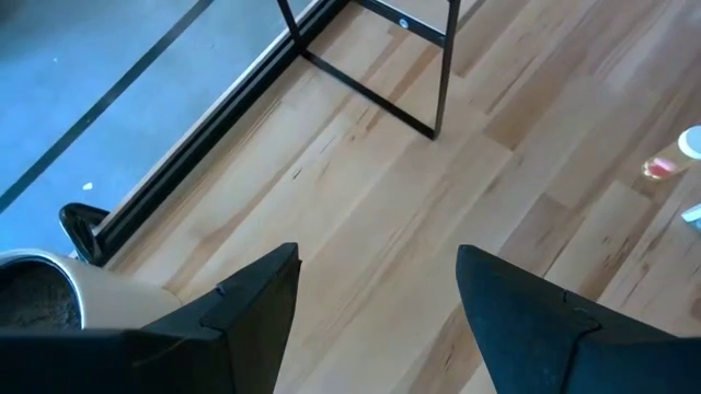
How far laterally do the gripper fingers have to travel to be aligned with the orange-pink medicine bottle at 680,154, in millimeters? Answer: Estimate: 253 millimeters to the right.
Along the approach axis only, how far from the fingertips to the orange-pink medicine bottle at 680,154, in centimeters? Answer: Roughly 18.2 centimeters ahead of the tips.
